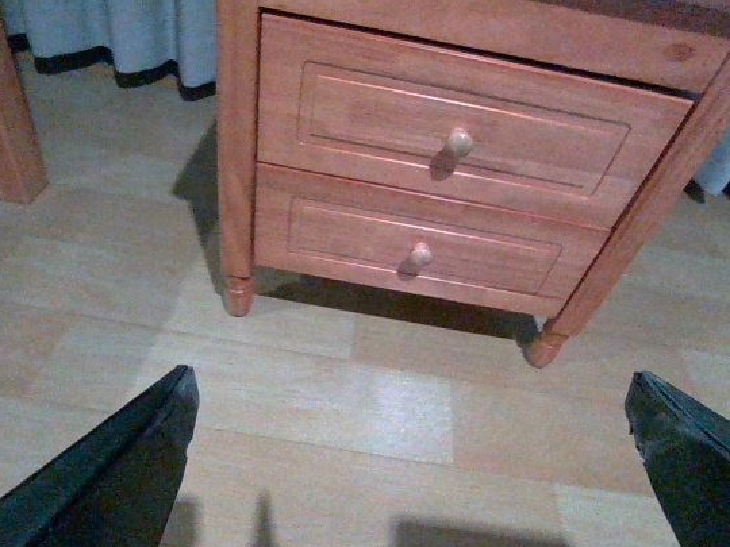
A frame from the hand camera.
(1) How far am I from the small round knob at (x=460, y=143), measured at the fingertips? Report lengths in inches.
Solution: I estimate 16.2 inches.
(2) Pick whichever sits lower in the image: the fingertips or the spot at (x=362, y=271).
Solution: In the image, the fingertips appear lower than the spot at (x=362, y=271).
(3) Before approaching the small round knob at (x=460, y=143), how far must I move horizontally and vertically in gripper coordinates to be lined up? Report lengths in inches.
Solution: Shift 3.1 inches right and 2.7 inches down.
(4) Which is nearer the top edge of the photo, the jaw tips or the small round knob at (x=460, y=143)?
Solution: The small round knob at (x=460, y=143) is nearer the top of the photo than the jaw tips.
